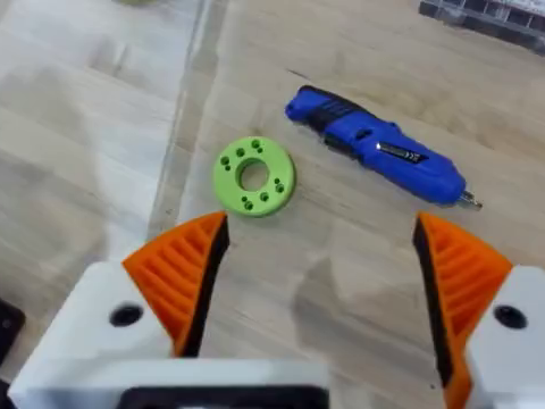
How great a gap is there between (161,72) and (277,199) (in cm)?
21.8

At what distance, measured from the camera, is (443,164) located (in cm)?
38.5

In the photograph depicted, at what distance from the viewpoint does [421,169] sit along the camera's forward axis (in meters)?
0.387

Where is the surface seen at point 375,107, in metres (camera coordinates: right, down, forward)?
(0.113, -0.107, 0.452)

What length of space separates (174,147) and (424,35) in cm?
30.9

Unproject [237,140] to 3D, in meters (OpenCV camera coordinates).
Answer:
(-0.037, -0.070, 0.457)

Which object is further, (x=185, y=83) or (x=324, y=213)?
(x=185, y=83)

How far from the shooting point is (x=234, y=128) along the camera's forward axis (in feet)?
1.575

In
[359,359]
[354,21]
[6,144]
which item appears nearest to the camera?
[359,359]

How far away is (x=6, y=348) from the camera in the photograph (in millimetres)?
477

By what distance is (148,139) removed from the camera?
0.499 metres

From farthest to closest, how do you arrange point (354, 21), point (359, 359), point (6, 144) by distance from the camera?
point (6, 144) → point (354, 21) → point (359, 359)

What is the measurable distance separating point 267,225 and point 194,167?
10.8cm

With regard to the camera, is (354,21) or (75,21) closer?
(354,21)

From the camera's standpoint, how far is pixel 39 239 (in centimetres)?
50.3

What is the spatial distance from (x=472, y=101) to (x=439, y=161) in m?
0.101

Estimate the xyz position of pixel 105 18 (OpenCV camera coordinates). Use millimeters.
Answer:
(-207, -232, 539)

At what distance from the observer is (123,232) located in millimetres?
485

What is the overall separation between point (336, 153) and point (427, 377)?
24.3cm

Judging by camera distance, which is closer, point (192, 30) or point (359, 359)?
point (359, 359)

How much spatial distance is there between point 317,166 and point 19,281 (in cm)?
35.7

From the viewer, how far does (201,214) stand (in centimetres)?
47.1

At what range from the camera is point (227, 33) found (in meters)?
0.503
